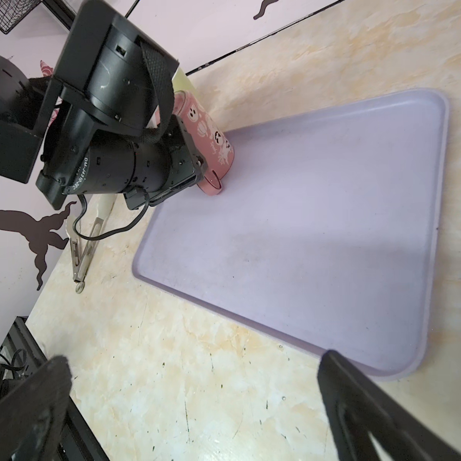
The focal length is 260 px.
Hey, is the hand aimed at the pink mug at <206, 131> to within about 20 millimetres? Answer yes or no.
no

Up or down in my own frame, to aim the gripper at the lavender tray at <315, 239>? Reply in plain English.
In the gripper frame, pointing straight at the lavender tray at <315, 239> requires the gripper to move down.

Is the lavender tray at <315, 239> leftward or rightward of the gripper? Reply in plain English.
Measured against the claw, the lavender tray at <315, 239> lies right.

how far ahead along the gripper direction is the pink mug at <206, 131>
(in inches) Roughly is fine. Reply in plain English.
The remaining forward travel before the fingers are even with the pink mug at <206, 131> is 12 inches.

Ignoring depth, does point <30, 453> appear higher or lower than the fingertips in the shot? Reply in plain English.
Point <30, 453> is lower in the shot.

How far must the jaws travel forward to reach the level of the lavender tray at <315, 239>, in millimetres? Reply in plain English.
The along-axis distance from the fingertips to the lavender tray at <315, 239> works out to 180 millimetres.

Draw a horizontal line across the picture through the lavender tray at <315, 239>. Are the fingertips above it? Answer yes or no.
No.

